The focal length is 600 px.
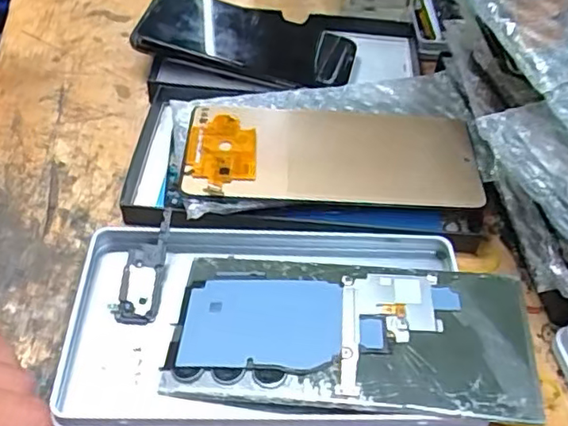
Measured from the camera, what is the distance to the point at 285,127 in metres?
0.34

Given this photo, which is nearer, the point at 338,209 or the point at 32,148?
the point at 338,209

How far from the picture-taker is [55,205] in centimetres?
33.1

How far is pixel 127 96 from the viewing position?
0.40 meters

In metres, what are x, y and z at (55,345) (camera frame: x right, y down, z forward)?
(-0.104, 0.060, 0.271)

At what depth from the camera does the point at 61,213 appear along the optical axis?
327 mm

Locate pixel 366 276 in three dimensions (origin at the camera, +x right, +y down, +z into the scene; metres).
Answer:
(0.040, 0.031, 0.290)

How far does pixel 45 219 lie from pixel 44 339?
3.03 inches

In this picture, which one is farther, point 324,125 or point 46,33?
point 46,33

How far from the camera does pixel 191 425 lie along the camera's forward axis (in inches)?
9.49

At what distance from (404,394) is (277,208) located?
0.11 meters

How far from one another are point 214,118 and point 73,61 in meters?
0.14

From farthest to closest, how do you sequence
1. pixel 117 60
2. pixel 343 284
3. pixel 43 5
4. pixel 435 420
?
1. pixel 43 5
2. pixel 117 60
3. pixel 343 284
4. pixel 435 420

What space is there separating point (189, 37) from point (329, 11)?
0.12 meters

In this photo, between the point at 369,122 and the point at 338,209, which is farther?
the point at 369,122

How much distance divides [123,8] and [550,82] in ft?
1.11

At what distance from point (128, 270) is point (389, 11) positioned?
10.74 inches

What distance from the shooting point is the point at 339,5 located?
0.45m

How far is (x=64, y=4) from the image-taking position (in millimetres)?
467

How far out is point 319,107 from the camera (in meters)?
0.36

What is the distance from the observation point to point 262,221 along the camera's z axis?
305mm

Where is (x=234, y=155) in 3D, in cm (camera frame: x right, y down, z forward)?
(-2.6, -3.1, 32.1)

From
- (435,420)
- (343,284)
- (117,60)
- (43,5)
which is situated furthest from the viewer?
(43,5)
